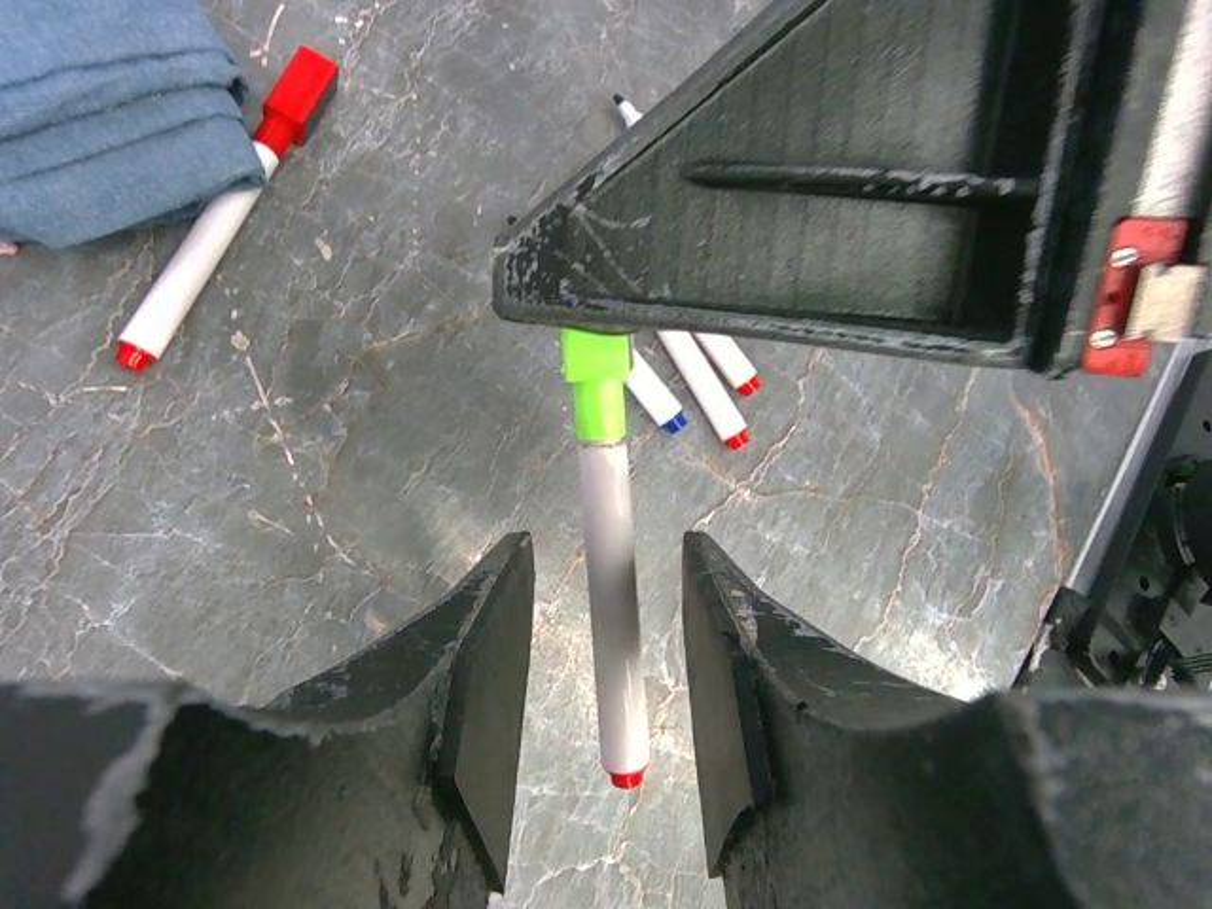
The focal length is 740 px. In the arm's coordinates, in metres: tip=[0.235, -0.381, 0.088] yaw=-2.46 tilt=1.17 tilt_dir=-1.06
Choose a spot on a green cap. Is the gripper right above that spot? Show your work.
Green cap: at (595, 360)
Spot straight below the gripper: (605, 548)
Gap right in the picture ≈ -0.014 m
Gap up in the picture ≈ 0.028 m
Picture right, in the arm's axes = (cos(yaw), sin(yaw)) = (cos(-2.46), sin(-2.46)) = (-0.777, -0.630)
Picture up, in the arm's axes = (-sin(yaw), cos(yaw)) = (0.630, -0.777)
Move = gap right × picture right + gap up × picture up = -0.014 × (-0.777, -0.630) + 0.028 × (0.630, -0.777) = (0.029, -0.013) m
Target = tip + move = (0.235, -0.381) + (0.029, -0.013) = (0.264, -0.394) m
Length of the move = √(0.029² + (-0.013)²) = 0.032 m
Lined up (within 0.02 m)? 0.032 ≥ 0.02, so no
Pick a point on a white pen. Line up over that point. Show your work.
White pen: at (646, 387)
Spot straight below the gripper: (605, 548)
Gap right in the picture ≈ 0.040 m
Gap up in the picture ≈ 0.063 m
Picture right, in the arm's axes = (cos(yaw), sin(yaw)) = (cos(-2.46), sin(-2.46)) = (-0.777, -0.630)
Picture up, in the arm's axes = (-sin(yaw), cos(yaw)) = (0.630, -0.777)
Move = gap right × picture right + gap up × picture up = 0.040 × (-0.777, -0.630) + 0.063 × (0.630, -0.777) = (0.009, -0.074) m
Target = tip + move = (0.235, -0.381) + (0.009, -0.074) = (0.244, -0.455) m
Length of the move = √(0.009² + (-0.074)²) = 0.075 m
Lined up to begin with (within 0.02 m)? 0.075 ≥ 0.02, so no
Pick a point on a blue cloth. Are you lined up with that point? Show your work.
Blue cloth: at (124, 133)
Spot straight below the gripper: (605, 548)
Gap right in the picture ≈ -0.106 m
Gap up in the picture ≈ 0.098 m
Picture right, in the arm's axes = (cos(yaw), sin(yaw)) = (cos(-2.46), sin(-2.46)) = (-0.777, -0.630)
Picture up, in the arm's axes = (-sin(yaw), cos(yaw)) = (0.630, -0.777)
Move = gap right × picture right + gap up × picture up = -0.106 × (-0.777, -0.630) + 0.098 × (0.630, -0.777) = (0.144, -0.009) m
Target = tip + move = (0.235, -0.381) + (0.144, -0.009) = (0.379, -0.390) m
Length of the move = √(0.144² + (-0.009)²) = 0.144 m
Lined up (within 0.02 m)? 0.144 ≥ 0.02, so no
